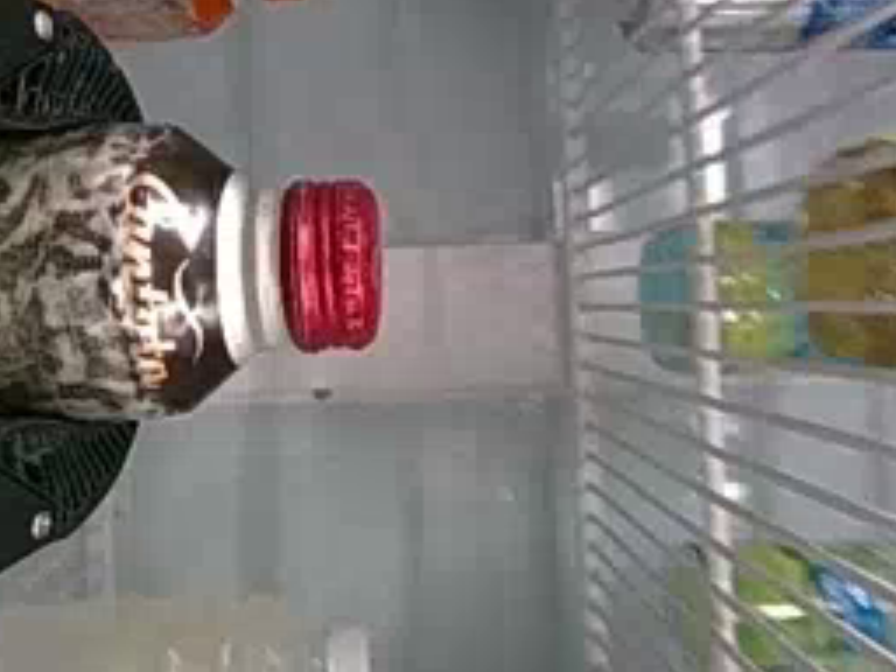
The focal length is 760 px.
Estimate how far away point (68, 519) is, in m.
0.15
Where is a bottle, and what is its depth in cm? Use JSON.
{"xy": [1, 274], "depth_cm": 14.6}
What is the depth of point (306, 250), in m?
0.16
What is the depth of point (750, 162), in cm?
46.8
